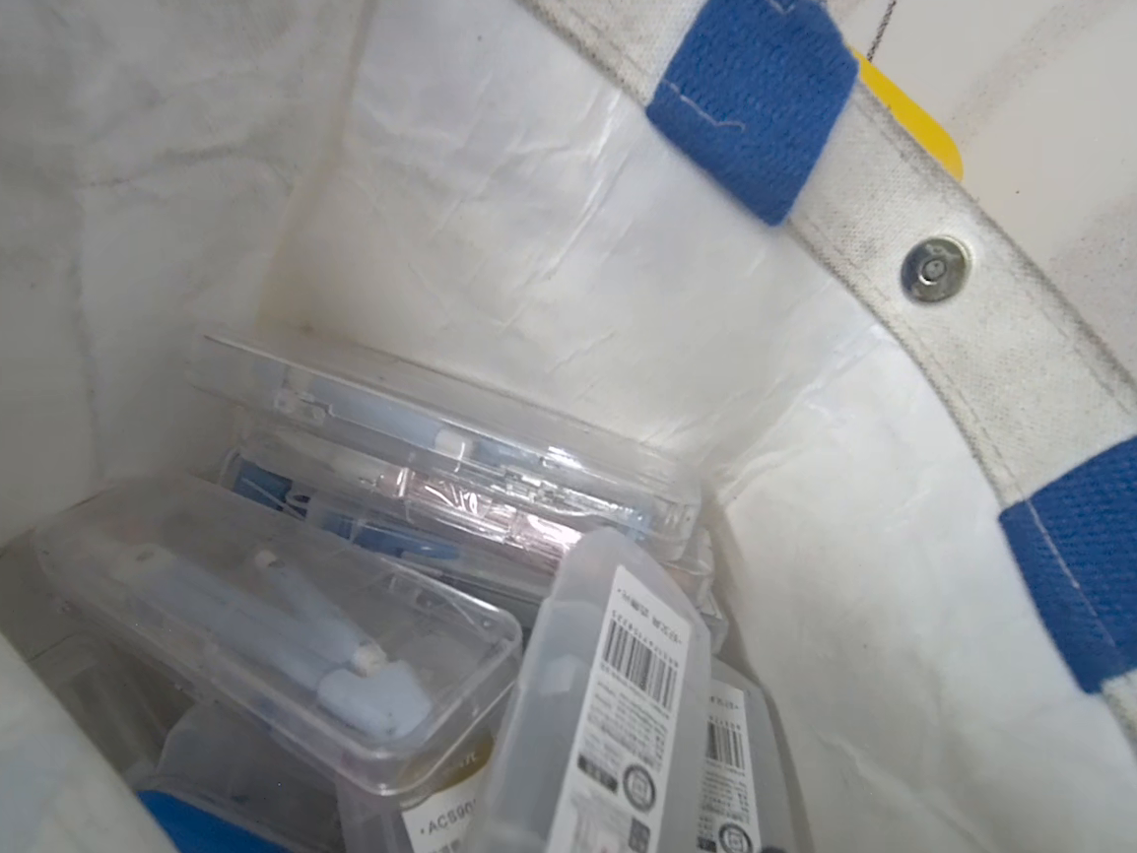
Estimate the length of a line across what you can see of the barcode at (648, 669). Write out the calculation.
True size ≈ 1.9 cm
Edges: (608, 636), (673, 690)
Size in the image = sqrt((673 - 608)^2 + (690 - 636)^2) = 85 px
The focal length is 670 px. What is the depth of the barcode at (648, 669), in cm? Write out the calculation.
Depth = focal length * true size / size in the image = 670 * 1.9 / 85 = 15.0 cm
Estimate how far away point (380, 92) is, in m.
0.140
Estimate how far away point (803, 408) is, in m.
0.180
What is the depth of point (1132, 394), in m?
0.126
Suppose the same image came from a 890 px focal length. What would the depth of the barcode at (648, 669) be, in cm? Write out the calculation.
Depth = focal length * true size / size in the image = 890 * 1.9 / 85 = 19.9 cm
